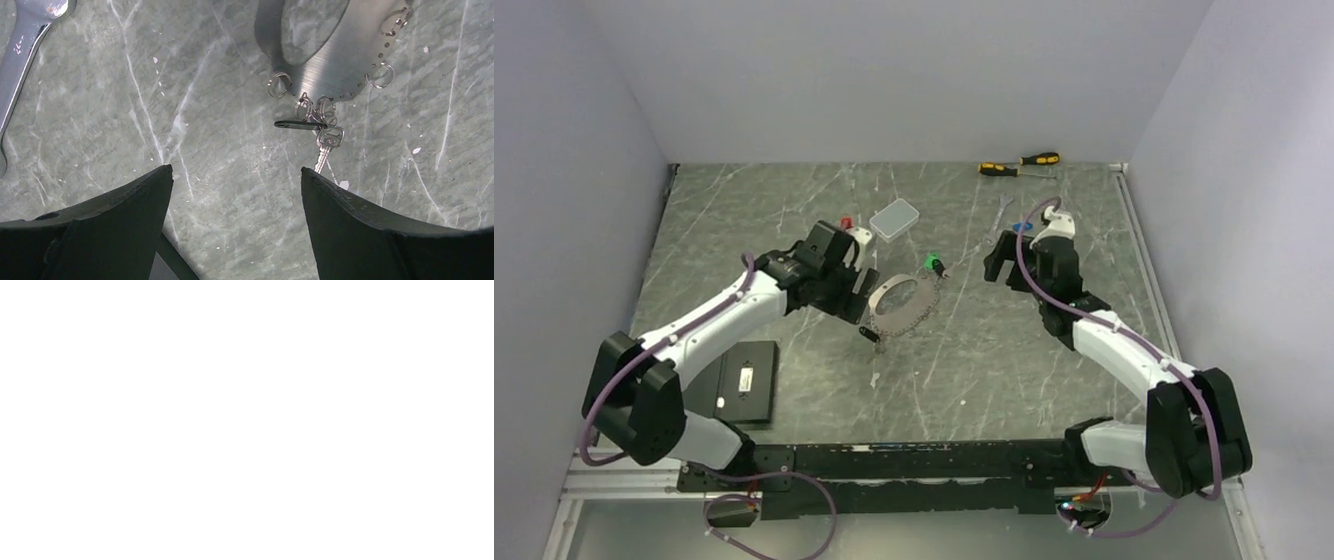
How far must you still advance to be level with the silver wrench located at column 23, row 47? No need to be exact. Answer in a sentence.

In the gripper's forward direction, the gap from the tips to the silver wrench located at column 23, row 47 measures 115 millimeters.

do i go right to grab the silver wrench located at column 23, row 47?

No.

